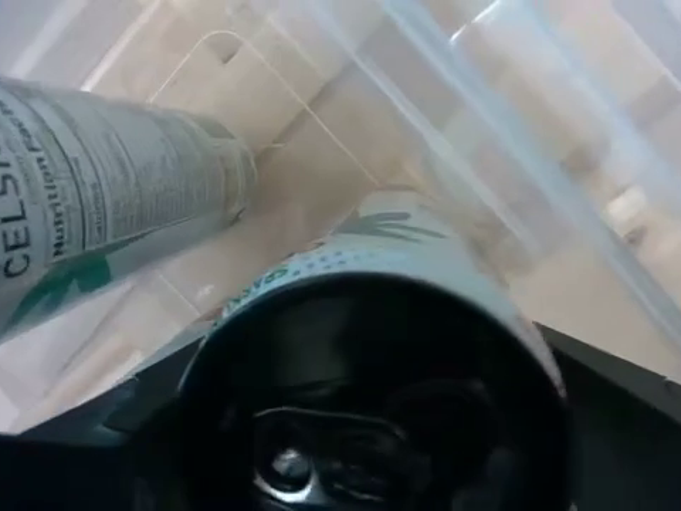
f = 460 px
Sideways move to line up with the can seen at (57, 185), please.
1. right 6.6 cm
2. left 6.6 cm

2.

